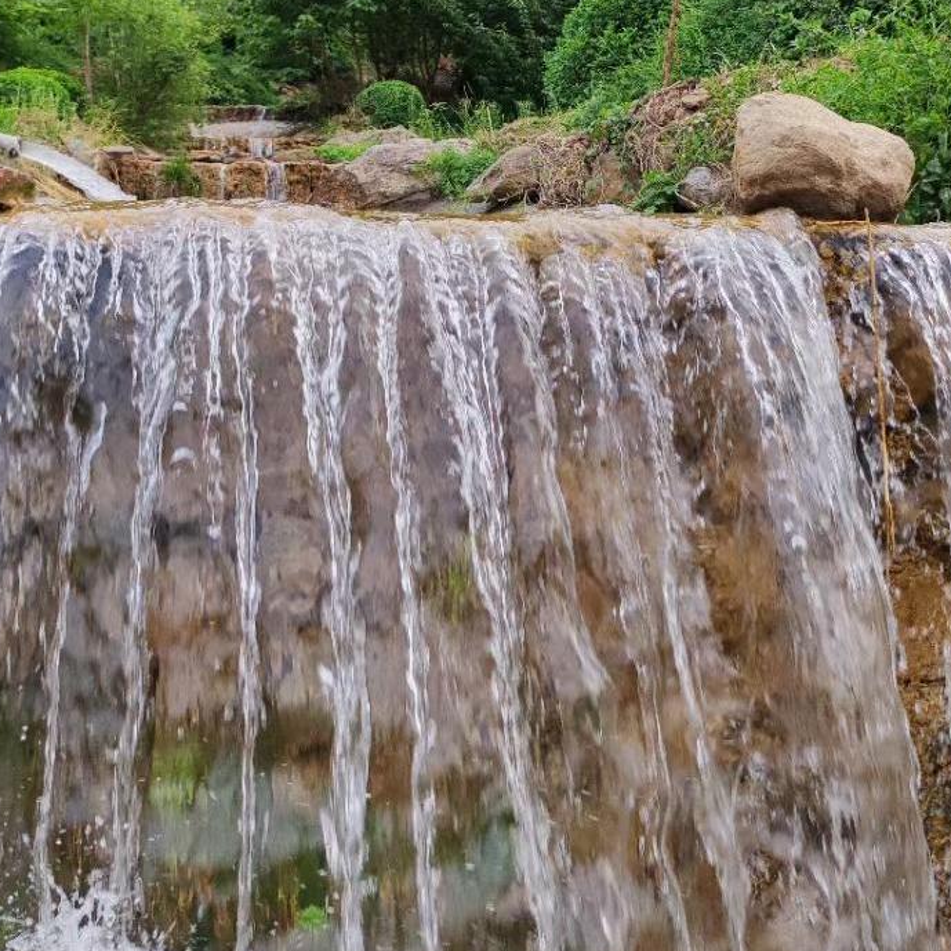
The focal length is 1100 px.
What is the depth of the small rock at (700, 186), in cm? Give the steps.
Edge pixels: (676, 189), (730, 189)
True size ~ 30.3 cm
Size in pixels = 730 - 676 = 54 px
Depth = focal length * true size / size in pixels = 1100 * 30.3 / 54 = 617.2 cm
